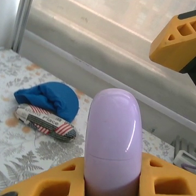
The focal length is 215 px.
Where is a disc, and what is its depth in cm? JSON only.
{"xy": [113, 141], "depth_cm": 6.9}
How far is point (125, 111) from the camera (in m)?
0.07
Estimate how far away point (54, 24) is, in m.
0.85
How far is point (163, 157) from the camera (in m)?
0.65
